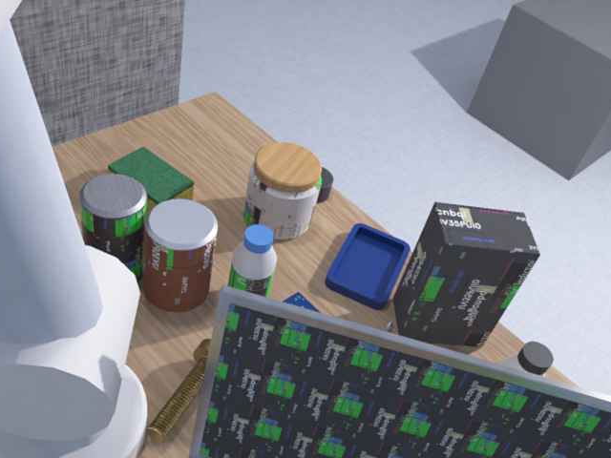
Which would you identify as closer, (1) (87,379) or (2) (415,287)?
(1) (87,379)

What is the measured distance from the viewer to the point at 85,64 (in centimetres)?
98.2

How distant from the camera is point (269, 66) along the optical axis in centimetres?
252.3

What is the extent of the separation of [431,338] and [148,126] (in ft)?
1.645

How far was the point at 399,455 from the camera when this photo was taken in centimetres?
56.1

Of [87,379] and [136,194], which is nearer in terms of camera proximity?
[87,379]

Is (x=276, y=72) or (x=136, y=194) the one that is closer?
(x=136, y=194)

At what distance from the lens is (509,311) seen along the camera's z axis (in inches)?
72.73

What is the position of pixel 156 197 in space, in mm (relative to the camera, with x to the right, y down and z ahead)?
(-181, -38, 807)

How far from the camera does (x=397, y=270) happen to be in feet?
2.719

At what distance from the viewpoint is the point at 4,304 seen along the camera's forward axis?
16.93 inches

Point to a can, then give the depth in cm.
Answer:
[179, 255], 66.8 cm

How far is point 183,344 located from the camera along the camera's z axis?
2.331 ft

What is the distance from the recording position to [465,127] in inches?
97.44

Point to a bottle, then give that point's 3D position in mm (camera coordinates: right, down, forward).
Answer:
[254,261], at (-53, 34, 697)

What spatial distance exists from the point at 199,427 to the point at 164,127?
511mm

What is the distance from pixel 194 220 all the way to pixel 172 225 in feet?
0.078

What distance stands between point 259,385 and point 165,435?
0.425 feet

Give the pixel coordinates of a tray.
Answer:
[368, 266]

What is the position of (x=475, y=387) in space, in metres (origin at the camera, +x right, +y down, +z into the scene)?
(0.129, 0.120, 0.504)

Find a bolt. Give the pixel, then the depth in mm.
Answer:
(180, 396), 636 mm
